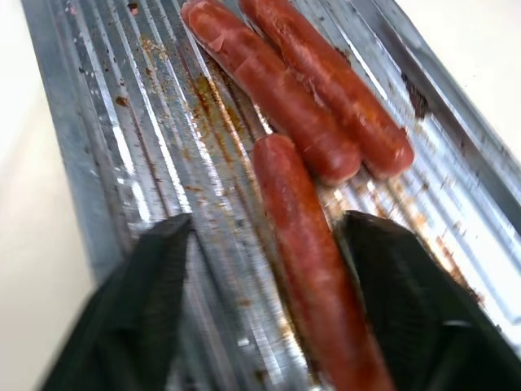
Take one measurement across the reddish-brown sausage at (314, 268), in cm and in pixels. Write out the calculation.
Physical size ≈ 1.7 cm
Edge pixels: (286, 280), (340, 258)
Size in pixels = √((340 - 286)² + (280 - 258)²) = 58 px
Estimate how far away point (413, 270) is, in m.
0.067
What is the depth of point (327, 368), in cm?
8.5
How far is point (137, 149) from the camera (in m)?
0.114
